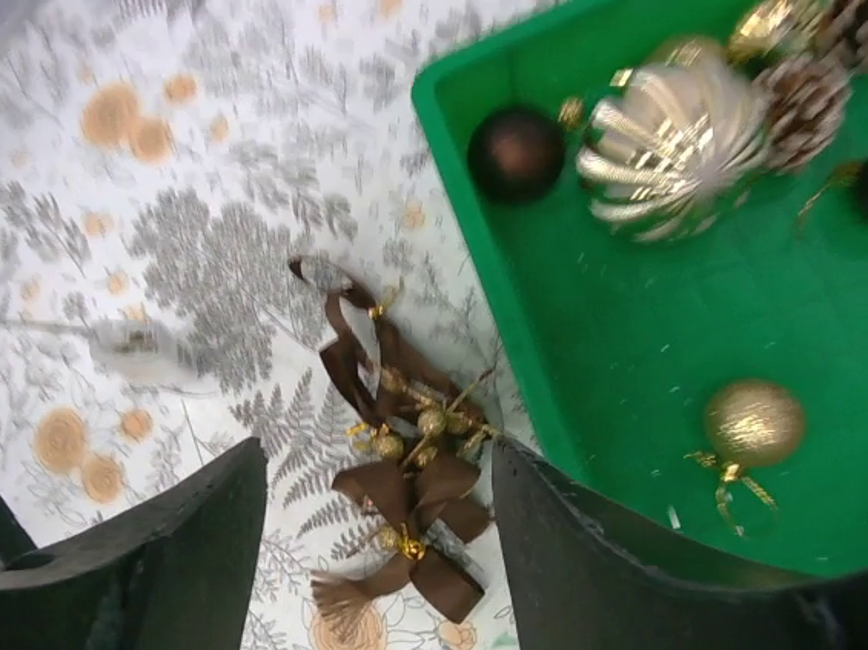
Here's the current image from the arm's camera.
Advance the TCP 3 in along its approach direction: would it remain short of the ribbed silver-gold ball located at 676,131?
Yes

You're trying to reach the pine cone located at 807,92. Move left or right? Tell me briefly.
I'd say right.

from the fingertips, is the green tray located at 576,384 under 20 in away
Yes

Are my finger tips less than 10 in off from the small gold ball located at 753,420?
Yes

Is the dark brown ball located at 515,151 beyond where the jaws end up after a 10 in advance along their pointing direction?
No

